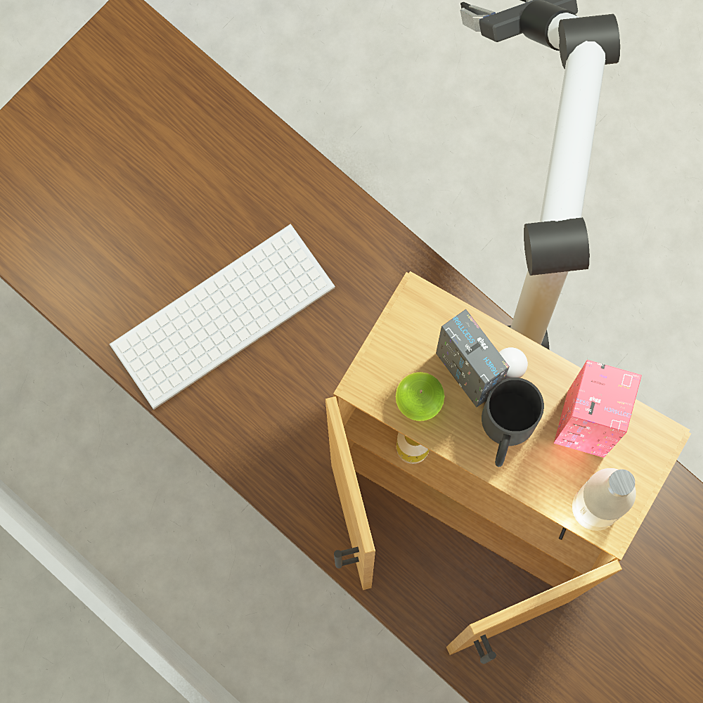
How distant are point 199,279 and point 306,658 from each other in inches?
41.75

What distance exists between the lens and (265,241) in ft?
9.647

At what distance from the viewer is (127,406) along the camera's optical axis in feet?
12.413

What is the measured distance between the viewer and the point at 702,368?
3.798 metres

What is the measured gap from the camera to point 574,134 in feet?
7.722

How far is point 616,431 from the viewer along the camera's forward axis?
2102 millimetres

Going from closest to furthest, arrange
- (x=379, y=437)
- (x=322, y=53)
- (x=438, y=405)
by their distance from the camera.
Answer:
1. (x=438, y=405)
2. (x=379, y=437)
3. (x=322, y=53)

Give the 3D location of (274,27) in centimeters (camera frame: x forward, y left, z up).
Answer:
(396.2, 17.1, 72.2)

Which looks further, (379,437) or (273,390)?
(273,390)

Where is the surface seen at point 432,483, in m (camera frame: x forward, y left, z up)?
(2.568, -0.117, -0.190)

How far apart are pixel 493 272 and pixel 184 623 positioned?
3.266 ft

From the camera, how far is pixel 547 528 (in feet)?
8.378

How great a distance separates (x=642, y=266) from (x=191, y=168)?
1251mm

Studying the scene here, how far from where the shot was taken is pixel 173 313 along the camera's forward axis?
291.2 cm

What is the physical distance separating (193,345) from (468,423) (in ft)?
2.433

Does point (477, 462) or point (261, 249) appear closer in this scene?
point (477, 462)

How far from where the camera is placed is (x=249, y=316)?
291.0 cm

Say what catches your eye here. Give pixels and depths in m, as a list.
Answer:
- box [470,357]: 2.146 m
- bottle [604,498]: 2.094 m
